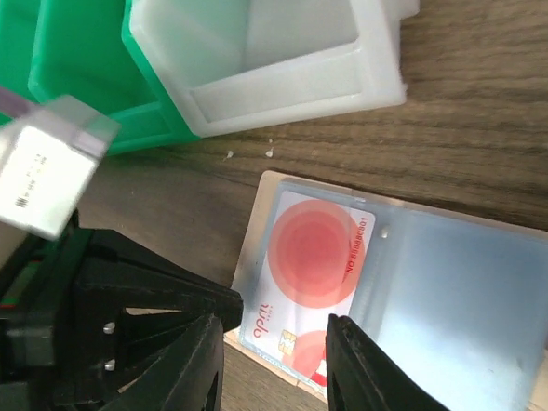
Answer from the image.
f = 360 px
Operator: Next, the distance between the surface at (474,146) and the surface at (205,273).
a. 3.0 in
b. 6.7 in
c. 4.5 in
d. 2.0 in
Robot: b
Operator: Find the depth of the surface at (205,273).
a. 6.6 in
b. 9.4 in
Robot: b
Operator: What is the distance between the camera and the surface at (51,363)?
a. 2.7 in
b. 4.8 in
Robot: b
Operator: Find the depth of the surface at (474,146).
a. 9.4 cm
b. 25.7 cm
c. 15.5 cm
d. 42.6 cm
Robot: c
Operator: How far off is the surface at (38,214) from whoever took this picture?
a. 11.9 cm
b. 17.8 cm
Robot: a
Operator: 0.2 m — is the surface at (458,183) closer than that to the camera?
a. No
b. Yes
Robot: b
